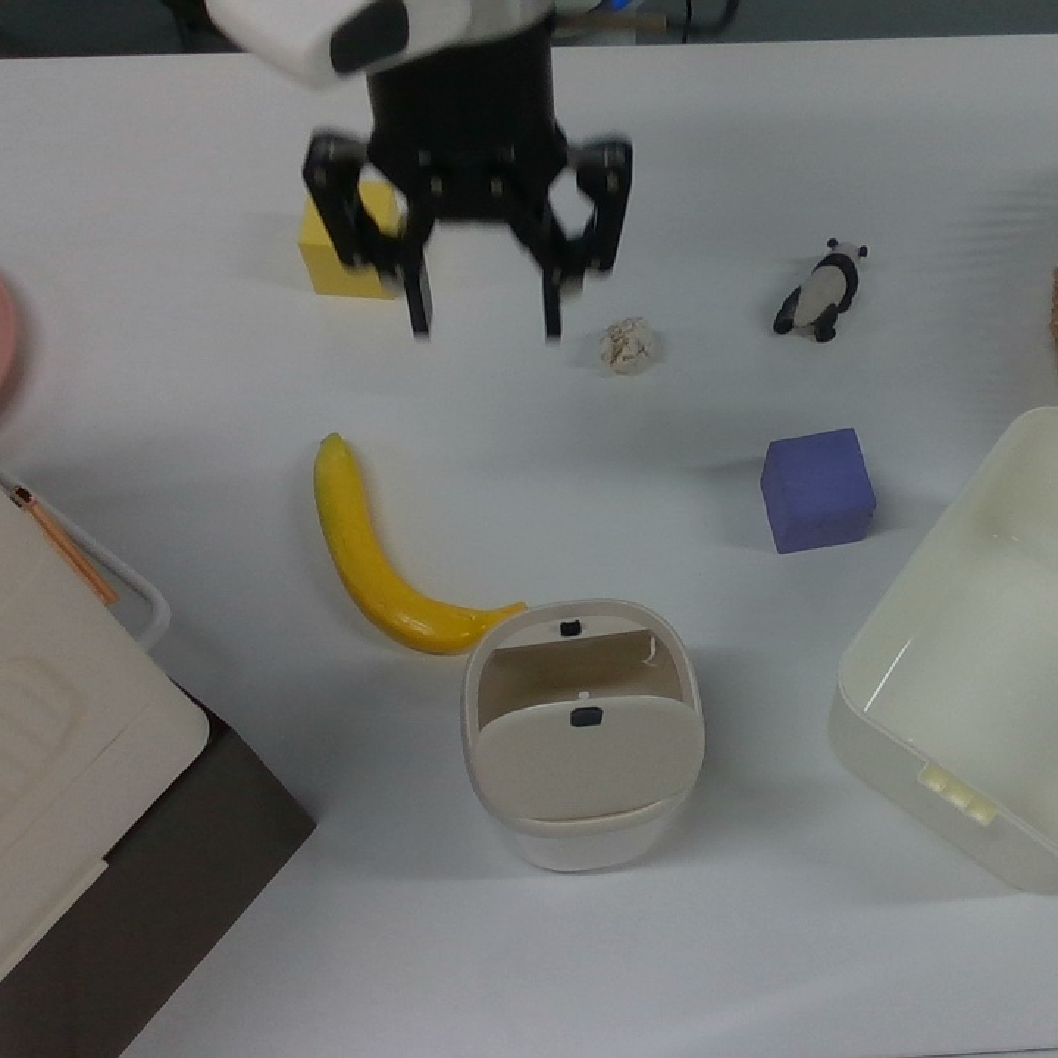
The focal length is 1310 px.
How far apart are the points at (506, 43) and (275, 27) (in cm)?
9.2
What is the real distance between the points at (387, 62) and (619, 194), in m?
0.114
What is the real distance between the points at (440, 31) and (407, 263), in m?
0.146
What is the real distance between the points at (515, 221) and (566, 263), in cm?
3.8
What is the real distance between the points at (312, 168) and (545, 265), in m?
0.108
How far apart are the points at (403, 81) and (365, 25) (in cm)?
5.3
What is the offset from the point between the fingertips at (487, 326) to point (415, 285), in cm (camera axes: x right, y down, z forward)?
-2.9, -1.4, -3.4
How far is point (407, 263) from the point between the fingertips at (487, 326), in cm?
5.9
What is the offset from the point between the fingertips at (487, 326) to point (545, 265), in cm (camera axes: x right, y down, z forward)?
3.3, -2.1, -4.7
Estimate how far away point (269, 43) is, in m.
0.437
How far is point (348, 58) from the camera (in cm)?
44.5
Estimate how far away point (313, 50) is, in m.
0.434
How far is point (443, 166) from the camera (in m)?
0.550
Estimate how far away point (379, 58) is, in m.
0.454
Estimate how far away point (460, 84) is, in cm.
49.1
